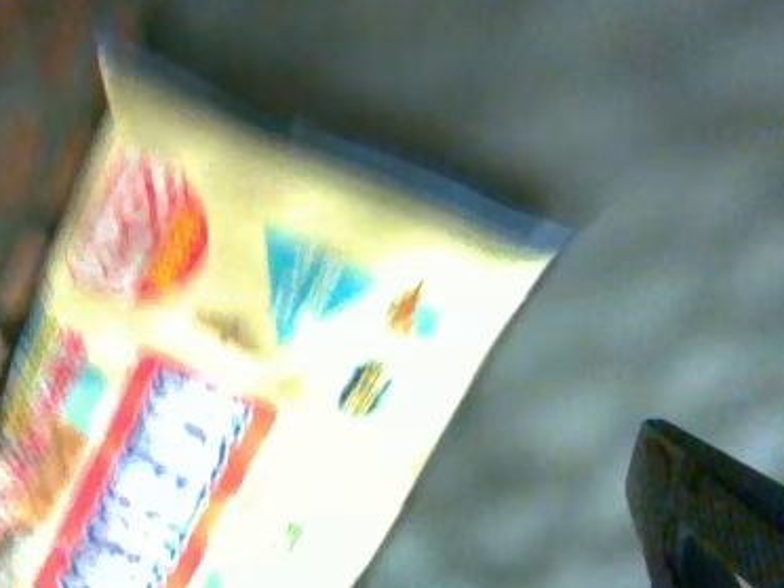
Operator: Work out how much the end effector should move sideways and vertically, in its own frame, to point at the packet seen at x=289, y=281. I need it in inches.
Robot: 0.2 left / 1.2 down
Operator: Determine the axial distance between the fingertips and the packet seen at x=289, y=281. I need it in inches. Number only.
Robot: 3.8
